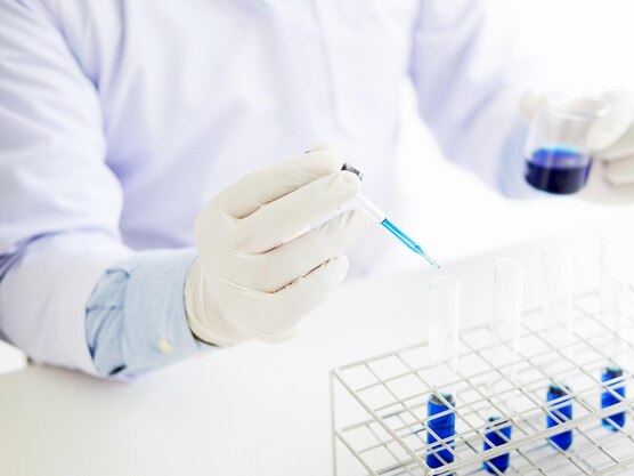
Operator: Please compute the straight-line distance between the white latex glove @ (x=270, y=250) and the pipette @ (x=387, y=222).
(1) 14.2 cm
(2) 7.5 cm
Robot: 2
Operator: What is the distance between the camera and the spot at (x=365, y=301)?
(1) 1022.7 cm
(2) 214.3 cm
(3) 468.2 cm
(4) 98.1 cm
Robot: 4
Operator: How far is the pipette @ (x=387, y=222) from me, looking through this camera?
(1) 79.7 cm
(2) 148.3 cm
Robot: 1
